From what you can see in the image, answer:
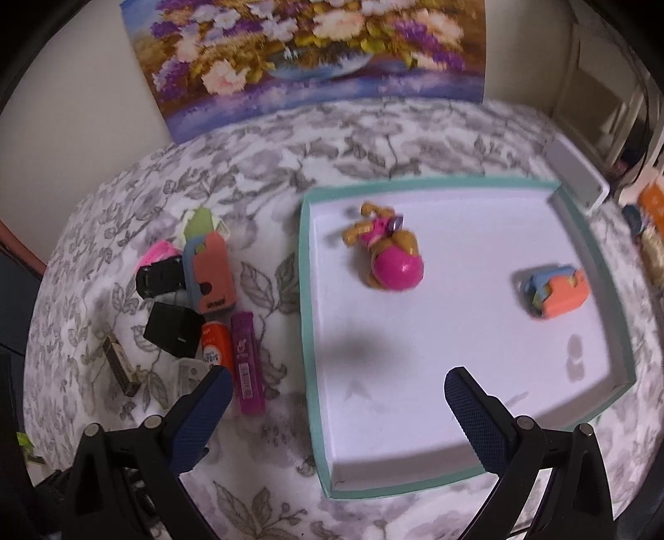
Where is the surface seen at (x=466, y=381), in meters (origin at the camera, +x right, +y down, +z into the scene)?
(0.052, 0.035, 0.087)

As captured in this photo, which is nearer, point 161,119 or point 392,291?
point 392,291

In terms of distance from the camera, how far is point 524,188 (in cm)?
20.3

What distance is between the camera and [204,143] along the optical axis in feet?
1.146

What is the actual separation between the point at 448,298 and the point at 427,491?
5.87 inches

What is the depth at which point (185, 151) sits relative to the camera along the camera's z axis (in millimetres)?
354

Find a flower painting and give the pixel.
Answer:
(311, 50)

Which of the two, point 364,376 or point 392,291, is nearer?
point 364,376

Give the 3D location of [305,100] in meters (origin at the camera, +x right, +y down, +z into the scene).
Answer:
(-0.053, -0.324, 0.339)

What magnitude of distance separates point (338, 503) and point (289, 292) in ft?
0.567

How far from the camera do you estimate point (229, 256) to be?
0.767 ft

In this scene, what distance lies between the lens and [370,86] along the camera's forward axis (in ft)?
1.036

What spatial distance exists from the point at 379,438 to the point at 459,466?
0.064 meters

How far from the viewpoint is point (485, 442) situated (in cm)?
6.6

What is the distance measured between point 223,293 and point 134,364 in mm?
145

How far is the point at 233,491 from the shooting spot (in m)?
0.145

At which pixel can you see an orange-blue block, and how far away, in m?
[554,291], 0.151 m

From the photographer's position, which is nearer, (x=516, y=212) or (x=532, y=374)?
(x=532, y=374)

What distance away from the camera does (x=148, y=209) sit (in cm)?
30.2
